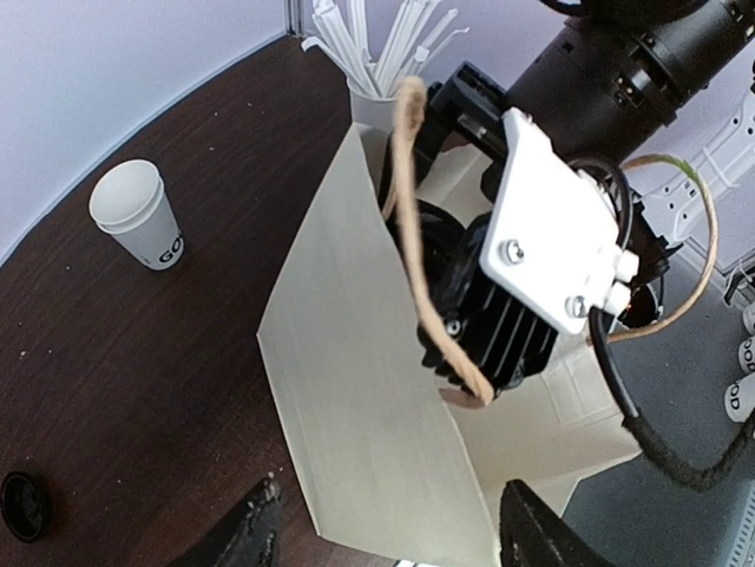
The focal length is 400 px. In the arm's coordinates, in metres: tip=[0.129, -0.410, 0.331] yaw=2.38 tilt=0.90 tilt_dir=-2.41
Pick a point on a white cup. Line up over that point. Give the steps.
White cup: pixel (119, 203)
Spot straight below the gripper: (359, 487)
Gap right in the image ≈ -0.289 m
Gap up in the image ≈ 0.264 m
Image right, in the arm's axes = (cos(yaw), sin(yaw)) = (cos(2.38), sin(2.38)) = (-0.724, 0.690)
Image up, in the arm's axes = (-sin(yaw), cos(yaw)) = (-0.690, -0.724)
Move = gap right * image right + gap up * image up = -0.289 * (-0.724, 0.690) + 0.264 * (-0.690, -0.724) = (0.027, -0.391) m
New position = tip + move = (0.129, -0.410) + (0.027, -0.391) = (0.156, -0.801) m
Length of the move = sqrt(0.027^2 + (-0.391)^2) = 0.392 m
Lined up before the move (within 0.02 m)? 0.392 >= 0.02, so no
